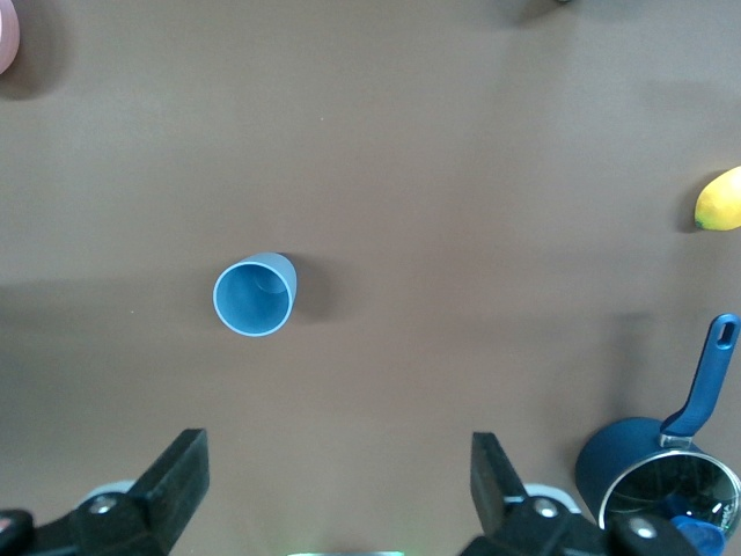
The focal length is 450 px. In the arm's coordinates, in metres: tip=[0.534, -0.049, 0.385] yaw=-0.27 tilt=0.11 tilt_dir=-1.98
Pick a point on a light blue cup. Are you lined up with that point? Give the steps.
Light blue cup: pixel (256, 290)
Where the gripper would land: (366, 256)
Error right in the picture ≈ -0.134 m
Error up in the picture ≈ -0.038 m
Picture right, in the arm's axes = (cos(yaw), sin(yaw)) = (cos(-0.27), sin(-0.27)) = (0.964, -0.267)
Picture up, in the arm's axes = (-sin(yaw), cos(yaw)) = (0.267, 0.964)
Move = error right × picture right + error up × picture up = -0.134 × (0.964, -0.267) + (-0.038) × (0.267, 0.964) = (-0.139, -0.001) m
Goal = tip + move = (0.534, -0.049) + (-0.139, -0.001) = (0.395, -0.050) m
Distance to move = √((-0.139)² + (-0.001)²) = 0.139 m
Lined up (within 0.02 m)? 0.139 ≥ 0.02, so no
